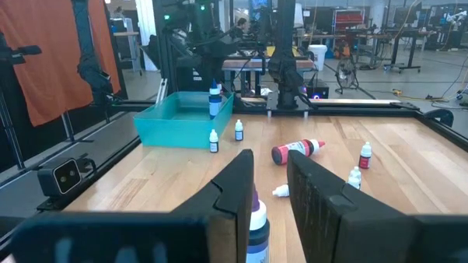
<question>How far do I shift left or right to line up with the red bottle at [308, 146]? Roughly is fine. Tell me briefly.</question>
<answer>Maybe 11 cm to the right.</answer>
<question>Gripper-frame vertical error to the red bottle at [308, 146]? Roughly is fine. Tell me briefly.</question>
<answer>Move 16 cm down.</answer>
